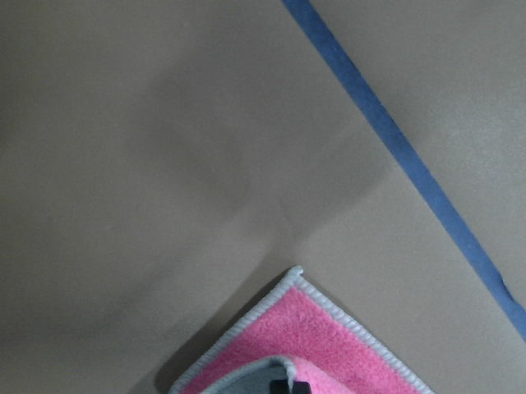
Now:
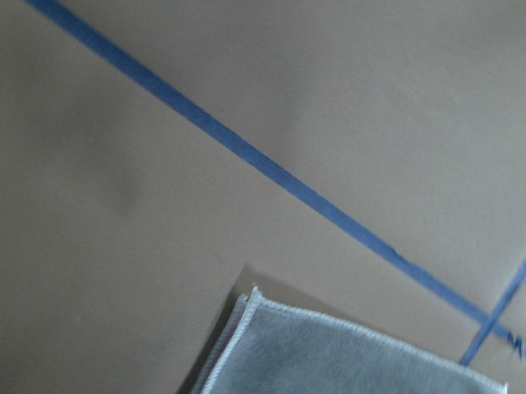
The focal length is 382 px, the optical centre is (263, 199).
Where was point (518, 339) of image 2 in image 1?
out of view
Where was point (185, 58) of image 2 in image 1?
out of view
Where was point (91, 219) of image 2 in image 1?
[158, 119]
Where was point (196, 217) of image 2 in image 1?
[275, 155]
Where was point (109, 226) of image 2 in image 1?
[175, 133]
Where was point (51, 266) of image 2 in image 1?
[99, 158]
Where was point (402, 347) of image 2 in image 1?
out of view
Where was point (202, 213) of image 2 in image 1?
[284, 153]
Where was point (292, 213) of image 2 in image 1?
[390, 188]
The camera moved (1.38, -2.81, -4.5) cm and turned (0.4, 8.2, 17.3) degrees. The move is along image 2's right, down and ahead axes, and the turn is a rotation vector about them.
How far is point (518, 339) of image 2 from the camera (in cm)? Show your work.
Match in image 1: out of view, so can't triangulate
Depth by eye ≈ 30.8 cm
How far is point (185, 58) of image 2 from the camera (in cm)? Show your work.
Match in image 1: out of view, so can't triangulate
Depth by eye ≈ 21.7 cm
